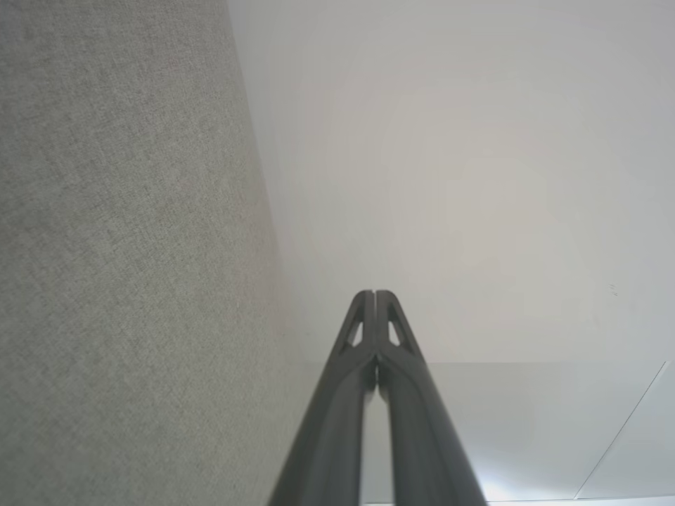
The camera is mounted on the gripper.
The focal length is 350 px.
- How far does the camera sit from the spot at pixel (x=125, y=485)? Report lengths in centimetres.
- 18.6 centimetres.
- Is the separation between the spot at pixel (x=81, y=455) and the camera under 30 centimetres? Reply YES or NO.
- YES.
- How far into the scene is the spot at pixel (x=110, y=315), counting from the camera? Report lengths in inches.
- 6.9 inches.
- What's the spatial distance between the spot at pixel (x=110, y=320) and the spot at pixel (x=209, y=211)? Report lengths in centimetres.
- 10.8 centimetres.
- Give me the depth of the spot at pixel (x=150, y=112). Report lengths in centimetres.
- 19.8 centimetres.
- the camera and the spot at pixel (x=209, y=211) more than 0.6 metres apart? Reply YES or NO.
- NO.
